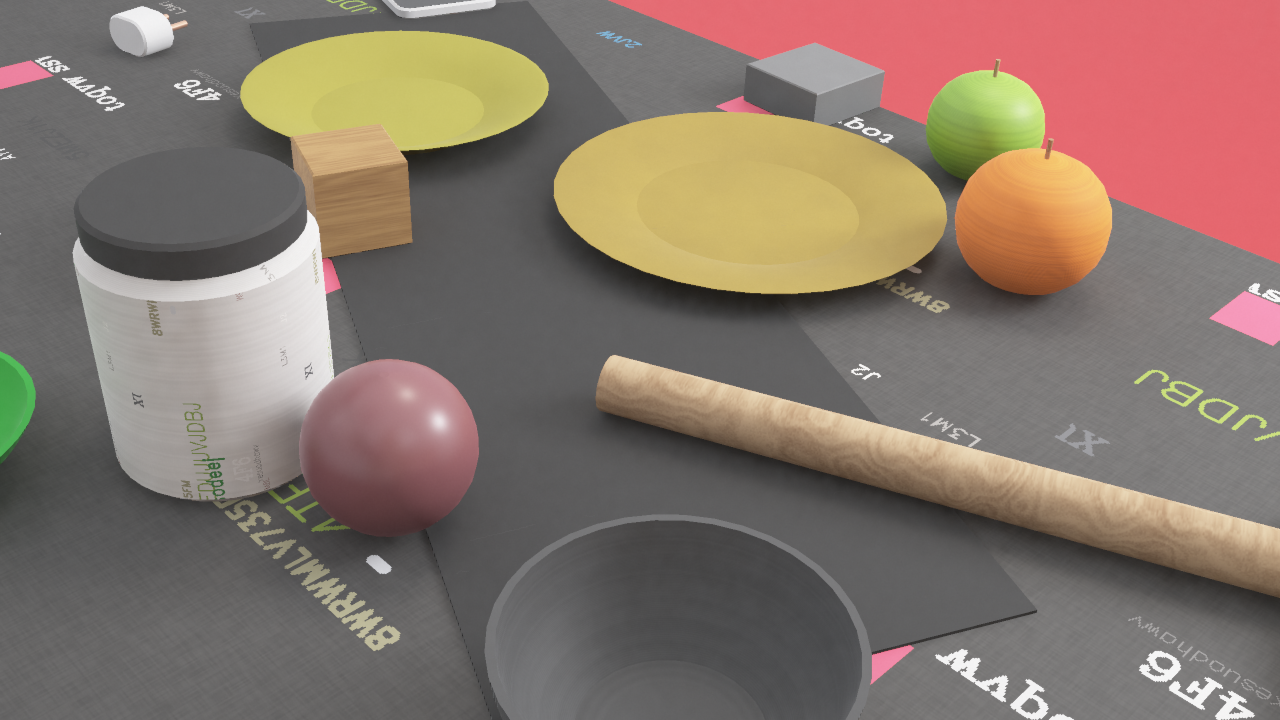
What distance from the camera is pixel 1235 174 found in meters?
2.610

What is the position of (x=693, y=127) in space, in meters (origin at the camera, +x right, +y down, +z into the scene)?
(0.032, -0.140, 0.814)

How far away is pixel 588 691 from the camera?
17.81 inches

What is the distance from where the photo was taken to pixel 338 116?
2.709ft

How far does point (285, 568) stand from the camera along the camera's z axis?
1.656ft

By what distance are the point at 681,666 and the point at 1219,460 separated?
27.2cm

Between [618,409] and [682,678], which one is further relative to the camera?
[618,409]

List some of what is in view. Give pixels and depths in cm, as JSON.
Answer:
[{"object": "ball", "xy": [388, 447], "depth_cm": 47.8}, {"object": "block", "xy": [355, 188], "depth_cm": 67.7}]

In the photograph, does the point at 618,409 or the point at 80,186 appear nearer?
the point at 618,409

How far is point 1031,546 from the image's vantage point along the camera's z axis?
533mm

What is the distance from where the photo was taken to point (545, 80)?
84.4 centimetres

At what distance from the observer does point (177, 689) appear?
454 millimetres

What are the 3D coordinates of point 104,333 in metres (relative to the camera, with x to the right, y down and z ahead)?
(-0.196, -0.010, 0.494)

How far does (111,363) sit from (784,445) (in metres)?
0.262

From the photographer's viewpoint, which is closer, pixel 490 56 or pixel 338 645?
pixel 338 645

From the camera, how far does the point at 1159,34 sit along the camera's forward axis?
324.1 centimetres

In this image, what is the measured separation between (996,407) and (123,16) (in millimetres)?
628

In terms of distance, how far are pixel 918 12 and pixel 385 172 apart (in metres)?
2.842
